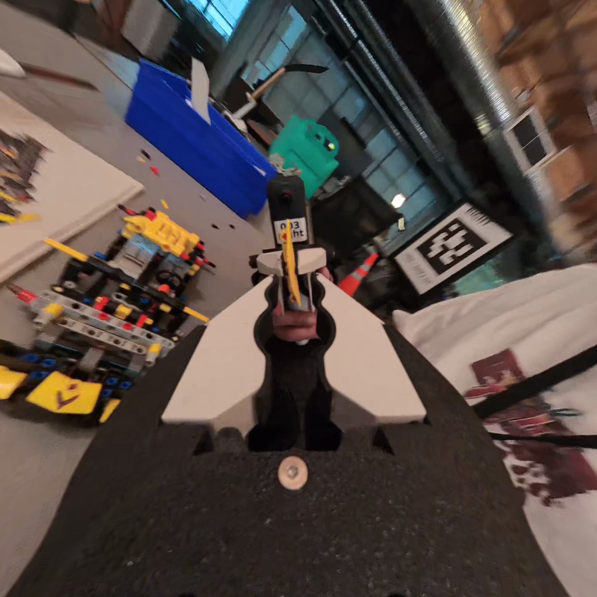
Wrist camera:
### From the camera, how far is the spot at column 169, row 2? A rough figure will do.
4.1 m

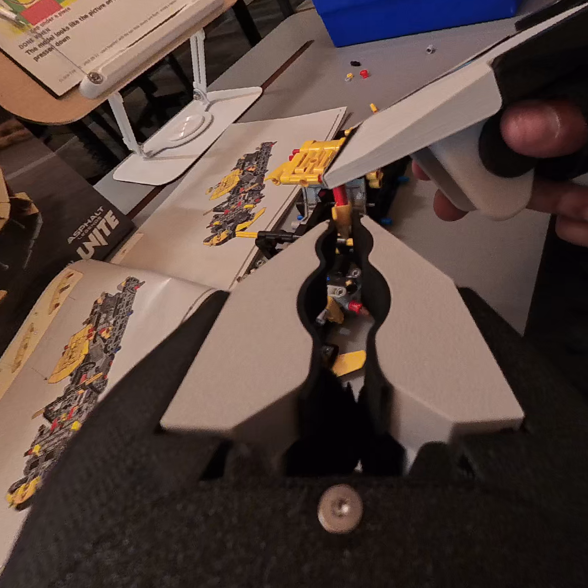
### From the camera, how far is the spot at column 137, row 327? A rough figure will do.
0.3 m

